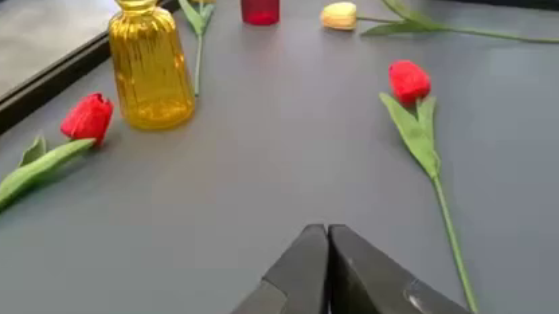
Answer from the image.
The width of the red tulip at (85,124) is 3.0 cm.
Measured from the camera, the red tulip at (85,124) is 34.3 cm away.
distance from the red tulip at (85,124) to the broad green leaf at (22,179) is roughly 6.3 cm
